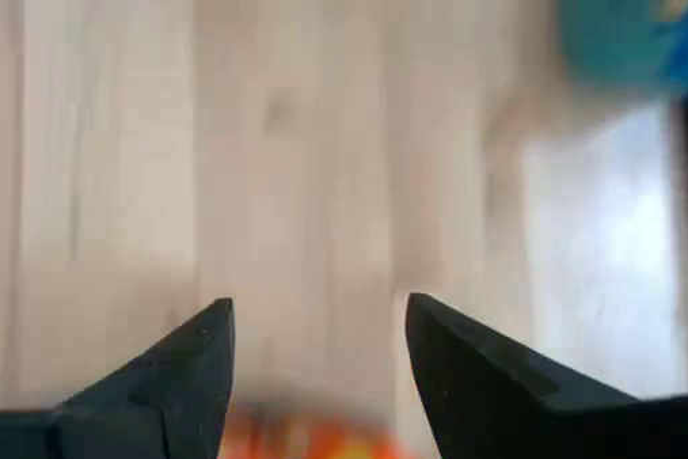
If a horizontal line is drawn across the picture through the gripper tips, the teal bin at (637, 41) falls above it.
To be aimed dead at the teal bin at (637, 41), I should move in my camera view up.
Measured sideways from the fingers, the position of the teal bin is 28.9 centimetres to the right.
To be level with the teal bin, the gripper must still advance 31.0 centimetres.
